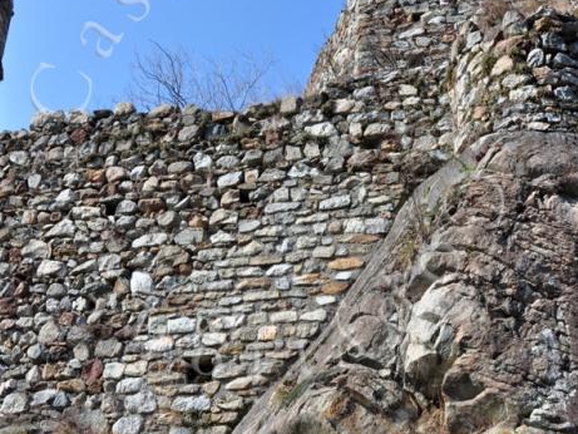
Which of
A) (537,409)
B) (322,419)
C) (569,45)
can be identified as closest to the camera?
(537,409)

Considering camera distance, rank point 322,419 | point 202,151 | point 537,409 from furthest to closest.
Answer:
point 202,151
point 322,419
point 537,409

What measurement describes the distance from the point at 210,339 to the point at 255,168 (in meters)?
1.54

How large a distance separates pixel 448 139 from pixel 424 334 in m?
2.49

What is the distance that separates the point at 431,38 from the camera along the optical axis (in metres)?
10.9

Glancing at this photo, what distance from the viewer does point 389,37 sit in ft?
36.2

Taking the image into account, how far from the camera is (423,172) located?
739cm

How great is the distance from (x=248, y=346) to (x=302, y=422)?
5.20ft

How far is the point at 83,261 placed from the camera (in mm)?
8107

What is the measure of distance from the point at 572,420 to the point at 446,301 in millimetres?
1020

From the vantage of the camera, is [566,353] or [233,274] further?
[233,274]

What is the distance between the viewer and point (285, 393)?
6.43 meters

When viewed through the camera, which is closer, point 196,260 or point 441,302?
point 441,302

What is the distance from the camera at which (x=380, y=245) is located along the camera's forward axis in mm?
7177

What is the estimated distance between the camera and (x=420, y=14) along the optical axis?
11119 mm

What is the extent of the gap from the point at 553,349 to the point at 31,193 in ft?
17.6

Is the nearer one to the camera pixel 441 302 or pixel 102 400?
pixel 441 302

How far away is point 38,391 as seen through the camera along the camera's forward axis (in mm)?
7746

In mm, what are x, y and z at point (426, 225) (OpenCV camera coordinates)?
(927, 52, 6123)

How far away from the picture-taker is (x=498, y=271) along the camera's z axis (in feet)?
17.5

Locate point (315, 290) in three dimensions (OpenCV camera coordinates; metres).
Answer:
(0.21, 0.58, 7.22)

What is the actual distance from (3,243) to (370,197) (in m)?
3.54

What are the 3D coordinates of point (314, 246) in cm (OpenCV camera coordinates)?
(20, 24, 740)
